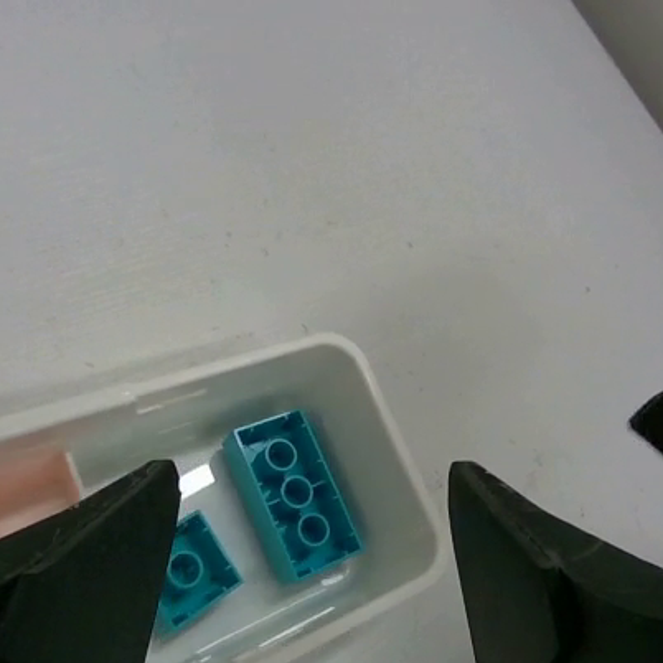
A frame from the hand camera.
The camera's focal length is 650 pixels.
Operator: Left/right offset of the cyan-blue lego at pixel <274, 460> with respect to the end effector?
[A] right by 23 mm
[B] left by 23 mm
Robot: [B]
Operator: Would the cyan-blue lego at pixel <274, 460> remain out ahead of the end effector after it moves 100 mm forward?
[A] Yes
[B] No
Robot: [B]
